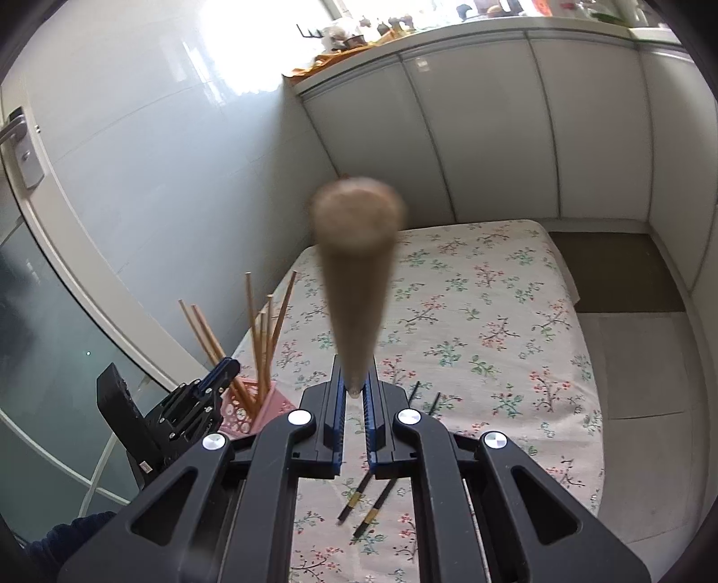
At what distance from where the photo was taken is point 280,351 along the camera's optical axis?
486 millimetres

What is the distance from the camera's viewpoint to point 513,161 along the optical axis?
700 millimetres

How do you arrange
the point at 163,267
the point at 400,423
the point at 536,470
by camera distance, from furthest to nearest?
the point at 163,267
the point at 400,423
the point at 536,470

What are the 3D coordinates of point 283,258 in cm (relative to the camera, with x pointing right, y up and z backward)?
(-21.3, 11.5, -81.1)

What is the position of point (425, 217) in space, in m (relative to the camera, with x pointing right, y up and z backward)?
(0.271, 0.303, -1.003)

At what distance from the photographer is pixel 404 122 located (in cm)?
76.2

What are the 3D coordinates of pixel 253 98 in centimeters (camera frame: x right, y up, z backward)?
(-31.3, 61.3, -65.0)

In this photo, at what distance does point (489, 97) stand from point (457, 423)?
0.843 meters

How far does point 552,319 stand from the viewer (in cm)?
30.6

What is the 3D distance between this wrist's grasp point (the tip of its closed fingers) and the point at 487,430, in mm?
221

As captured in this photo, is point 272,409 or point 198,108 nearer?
point 272,409

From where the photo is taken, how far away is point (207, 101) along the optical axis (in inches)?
20.75

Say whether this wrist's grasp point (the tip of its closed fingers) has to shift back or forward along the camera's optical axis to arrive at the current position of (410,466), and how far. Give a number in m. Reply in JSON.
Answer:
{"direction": "back", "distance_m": 0.065}

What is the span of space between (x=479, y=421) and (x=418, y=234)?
0.408 meters

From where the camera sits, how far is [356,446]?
0.304 m

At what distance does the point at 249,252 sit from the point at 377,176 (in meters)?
0.555

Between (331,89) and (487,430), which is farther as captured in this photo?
(331,89)

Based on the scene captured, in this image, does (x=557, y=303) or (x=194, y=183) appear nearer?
(x=557, y=303)

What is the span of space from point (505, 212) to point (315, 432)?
1004mm

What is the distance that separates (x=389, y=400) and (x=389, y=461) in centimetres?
2.7

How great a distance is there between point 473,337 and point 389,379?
0.423ft

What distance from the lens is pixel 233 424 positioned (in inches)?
11.94

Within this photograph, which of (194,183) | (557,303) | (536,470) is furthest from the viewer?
(194,183)

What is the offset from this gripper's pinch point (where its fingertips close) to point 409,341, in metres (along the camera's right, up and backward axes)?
(0.079, -0.028, -0.264)

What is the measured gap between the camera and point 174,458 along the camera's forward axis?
6.68 inches

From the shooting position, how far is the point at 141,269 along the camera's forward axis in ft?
1.477

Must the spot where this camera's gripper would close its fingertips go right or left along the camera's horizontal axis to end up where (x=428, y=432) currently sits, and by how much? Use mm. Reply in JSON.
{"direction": "right", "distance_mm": 19}
